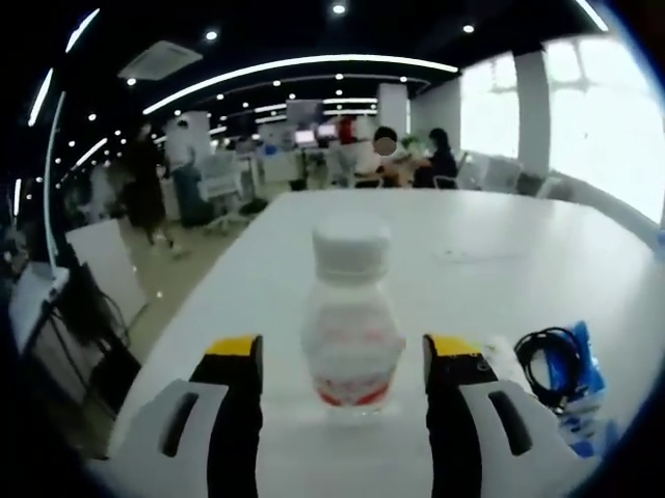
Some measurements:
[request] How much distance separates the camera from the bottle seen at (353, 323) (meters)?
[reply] 0.09 m
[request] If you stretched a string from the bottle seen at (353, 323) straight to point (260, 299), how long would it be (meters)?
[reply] 0.25 m
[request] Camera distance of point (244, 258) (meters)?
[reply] 0.42 m
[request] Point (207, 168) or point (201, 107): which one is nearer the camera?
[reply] Point (207, 168)
